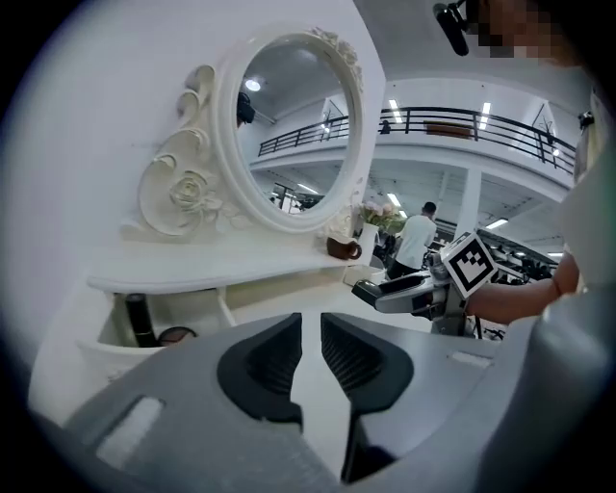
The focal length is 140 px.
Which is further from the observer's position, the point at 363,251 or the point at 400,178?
the point at 400,178

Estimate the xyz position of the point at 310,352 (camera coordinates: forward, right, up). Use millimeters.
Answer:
(194, -2, -171)

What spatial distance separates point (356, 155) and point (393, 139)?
2.58 m

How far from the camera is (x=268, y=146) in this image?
4.69 m

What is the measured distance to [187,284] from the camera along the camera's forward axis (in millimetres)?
134

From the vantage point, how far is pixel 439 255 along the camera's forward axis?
198 millimetres

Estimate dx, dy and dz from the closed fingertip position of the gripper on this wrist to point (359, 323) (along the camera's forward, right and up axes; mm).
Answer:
(-25, 23, 1)

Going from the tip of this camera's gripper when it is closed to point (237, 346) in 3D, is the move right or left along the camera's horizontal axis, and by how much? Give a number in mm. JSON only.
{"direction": "left", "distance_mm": 46}

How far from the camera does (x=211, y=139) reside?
0.623 ft

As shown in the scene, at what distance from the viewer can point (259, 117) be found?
4013mm

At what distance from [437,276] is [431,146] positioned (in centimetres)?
290.9

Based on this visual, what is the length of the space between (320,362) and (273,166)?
541.3cm

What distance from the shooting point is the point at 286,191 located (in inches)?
178.96

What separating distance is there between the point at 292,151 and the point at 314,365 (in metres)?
4.93

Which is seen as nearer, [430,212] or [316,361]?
[316,361]

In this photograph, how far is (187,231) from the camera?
8.52 inches

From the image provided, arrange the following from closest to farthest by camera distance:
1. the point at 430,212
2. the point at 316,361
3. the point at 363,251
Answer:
the point at 316,361
the point at 363,251
the point at 430,212

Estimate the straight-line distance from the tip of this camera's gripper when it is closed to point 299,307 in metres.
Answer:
0.22

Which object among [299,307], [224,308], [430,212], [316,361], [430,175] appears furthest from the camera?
[430,175]

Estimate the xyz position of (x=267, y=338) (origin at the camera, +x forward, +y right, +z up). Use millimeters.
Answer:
(70, -24, -53)

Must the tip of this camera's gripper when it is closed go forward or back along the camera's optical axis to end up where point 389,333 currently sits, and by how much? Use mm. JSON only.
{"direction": "back", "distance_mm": 45}

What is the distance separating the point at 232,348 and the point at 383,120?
4.18m

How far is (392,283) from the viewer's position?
254 millimetres

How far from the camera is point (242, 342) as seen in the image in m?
0.06

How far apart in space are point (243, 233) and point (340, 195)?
368 millimetres

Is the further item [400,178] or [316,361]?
[400,178]

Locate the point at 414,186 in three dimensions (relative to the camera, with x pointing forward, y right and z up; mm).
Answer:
(3195, 2677, 1469)
